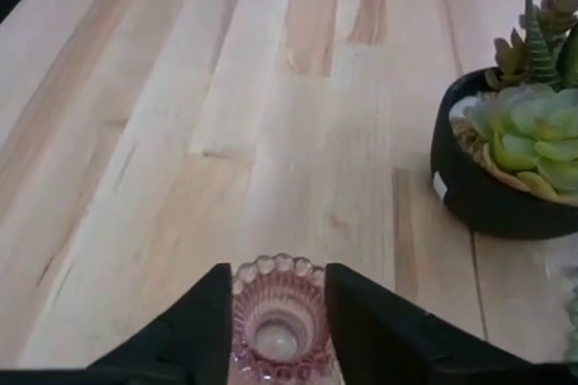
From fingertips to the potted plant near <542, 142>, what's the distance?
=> About 0.143 meters straight-line.
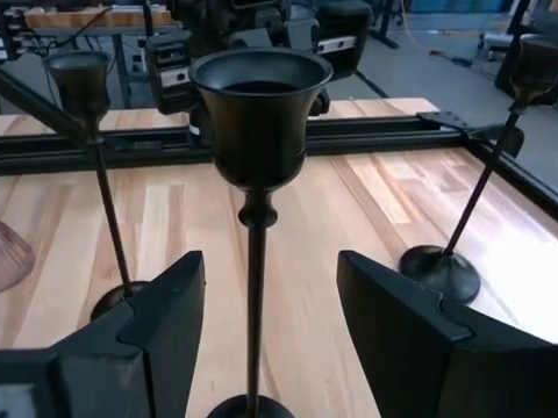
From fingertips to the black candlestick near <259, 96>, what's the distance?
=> About 0.052 meters straight-line.
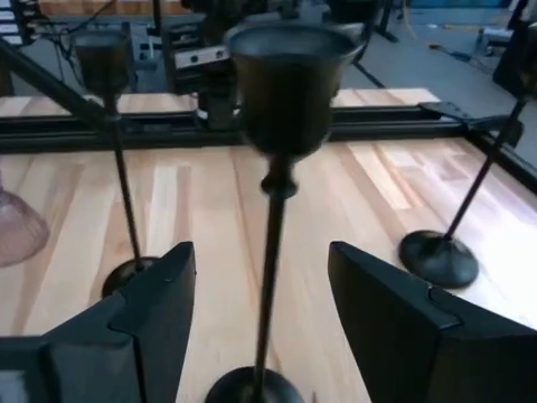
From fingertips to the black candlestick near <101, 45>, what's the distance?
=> About 0.141 meters straight-line.
